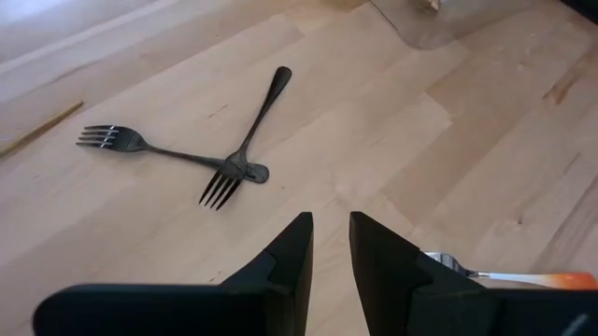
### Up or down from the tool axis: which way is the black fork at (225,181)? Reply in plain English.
In the end effector's frame, the vertical direction toward the black fork at (225,181) is down.

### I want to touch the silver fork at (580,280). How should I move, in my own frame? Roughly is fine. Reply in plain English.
It's 234 mm to the right, 124 mm down and 118 mm forward.

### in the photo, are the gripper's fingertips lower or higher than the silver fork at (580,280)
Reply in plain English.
The gripper's fingertips are higher in the photo.

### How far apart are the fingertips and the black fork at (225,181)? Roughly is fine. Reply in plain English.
roughly 180 mm

